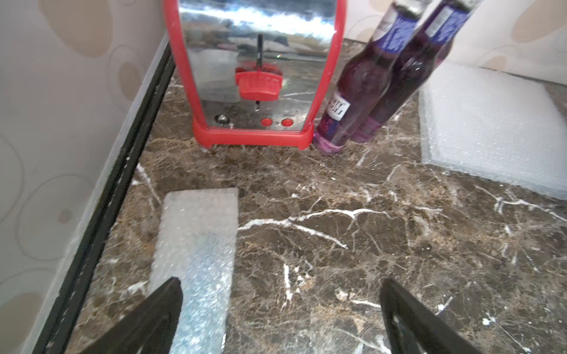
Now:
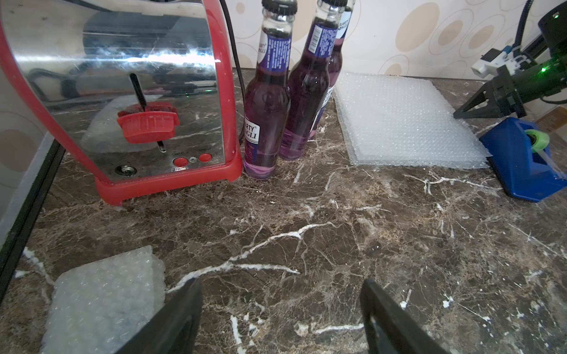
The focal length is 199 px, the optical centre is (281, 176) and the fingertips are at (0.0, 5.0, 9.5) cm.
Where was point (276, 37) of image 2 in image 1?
[406, 17]
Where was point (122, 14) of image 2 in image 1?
out of view
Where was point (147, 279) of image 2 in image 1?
[232, 215]
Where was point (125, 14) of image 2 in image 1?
out of view
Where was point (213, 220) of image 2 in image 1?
[279, 180]
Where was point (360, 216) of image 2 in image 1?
[416, 215]
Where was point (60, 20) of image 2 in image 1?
out of view
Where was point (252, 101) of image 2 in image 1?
[350, 78]
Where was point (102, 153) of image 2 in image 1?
[210, 101]
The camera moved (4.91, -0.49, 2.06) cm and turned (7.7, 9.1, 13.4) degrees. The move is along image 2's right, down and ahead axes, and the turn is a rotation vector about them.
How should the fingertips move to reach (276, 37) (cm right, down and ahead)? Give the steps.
In image 1: (406, 17)
Lens distortion: small
Without the rotation = (406, 17) rotated by (-7.7, -9.1, -13.4) degrees = (327, 48)
Disparity in x = 327 − 276 = 51 px
Pixels from centre = 327 − 281 = 46 px
Depth = (focal length × move right − pixels from centre × move ahead) / disparity = (199 × 4.91 − 46 × 2.06) / 51 = (977.09 − 94.76) / 51 = 882.33 / 51 = 17.3 cm
Right of the camera ≈ -0.4 cm
Down from the camera ≈ -11.4 cm
From the fingertips = (right, down, depth) − fingertips = (-0.4, -11.4, 17.3) − (0.0, 5.0, 9.5) = (-0.4, -16.4, 7.8) cm
Between the fingers? no
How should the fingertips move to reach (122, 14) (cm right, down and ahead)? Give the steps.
In image 1: out of view, so can't triangulate
Estimated depth ≈ 14.9 cm
Right of the camera ≈ -12.0 cm
Down from the camera ≈ -11.4 cm
From the fingertips = (right, down, depth) − fingertips = (-12.0, -11.4, 14.9) − (0.0, 5.0, 9.5) = (-12.0, -16.4, 5.4) cm
Between the fingers? no
